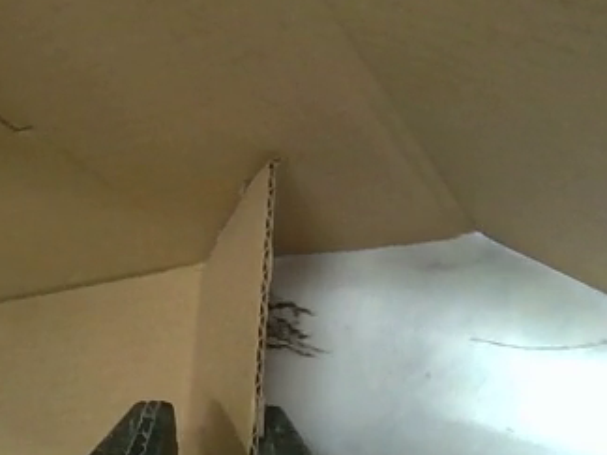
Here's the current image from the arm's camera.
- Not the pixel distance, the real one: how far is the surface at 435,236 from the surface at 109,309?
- ~83 mm.
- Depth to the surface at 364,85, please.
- ~120 mm.
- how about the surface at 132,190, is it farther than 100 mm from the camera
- Yep.
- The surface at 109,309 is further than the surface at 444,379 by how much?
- ~44 mm.
